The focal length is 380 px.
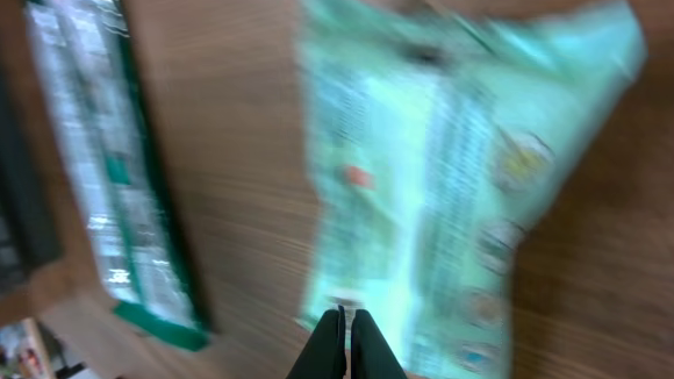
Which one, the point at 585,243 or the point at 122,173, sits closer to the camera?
the point at 585,243

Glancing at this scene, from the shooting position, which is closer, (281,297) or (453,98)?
(453,98)

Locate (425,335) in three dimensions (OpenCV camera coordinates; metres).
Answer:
(0.035, 0.058, 0.148)

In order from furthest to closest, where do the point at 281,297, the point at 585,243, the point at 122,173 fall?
1. the point at 122,173
2. the point at 281,297
3. the point at 585,243

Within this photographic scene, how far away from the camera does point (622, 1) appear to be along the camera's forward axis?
0.274 feet

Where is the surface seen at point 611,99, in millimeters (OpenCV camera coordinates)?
(68, -22, 90)

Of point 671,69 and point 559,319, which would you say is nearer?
point 671,69

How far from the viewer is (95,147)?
0.909 ft

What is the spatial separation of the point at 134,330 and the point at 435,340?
35.2cm

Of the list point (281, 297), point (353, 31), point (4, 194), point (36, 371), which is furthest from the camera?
point (36, 371)

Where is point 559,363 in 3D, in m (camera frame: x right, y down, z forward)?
(0.071, 0.055, 0.116)

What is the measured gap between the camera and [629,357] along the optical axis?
0.103 metres

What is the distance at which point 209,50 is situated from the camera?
181mm

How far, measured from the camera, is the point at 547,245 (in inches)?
4.30

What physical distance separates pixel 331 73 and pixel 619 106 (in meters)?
0.091

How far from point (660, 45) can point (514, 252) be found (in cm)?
6.5

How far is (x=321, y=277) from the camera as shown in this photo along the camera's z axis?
177mm

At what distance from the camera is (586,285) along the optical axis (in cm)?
10.5

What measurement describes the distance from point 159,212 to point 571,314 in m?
0.229

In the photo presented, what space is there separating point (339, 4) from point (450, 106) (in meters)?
0.053

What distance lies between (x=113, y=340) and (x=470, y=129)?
492mm

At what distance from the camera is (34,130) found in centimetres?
39.7

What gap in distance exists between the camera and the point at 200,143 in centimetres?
20.9
